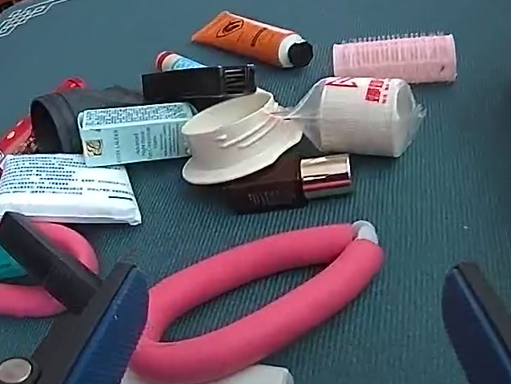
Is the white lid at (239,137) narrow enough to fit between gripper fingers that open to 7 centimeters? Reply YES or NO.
YES
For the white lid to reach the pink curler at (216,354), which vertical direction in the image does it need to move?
down
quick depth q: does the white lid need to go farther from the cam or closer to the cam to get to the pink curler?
closer
